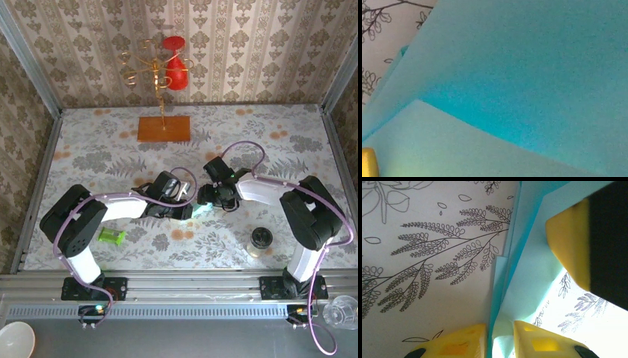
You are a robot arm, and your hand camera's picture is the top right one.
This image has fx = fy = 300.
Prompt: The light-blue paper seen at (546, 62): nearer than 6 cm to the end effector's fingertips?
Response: Yes.

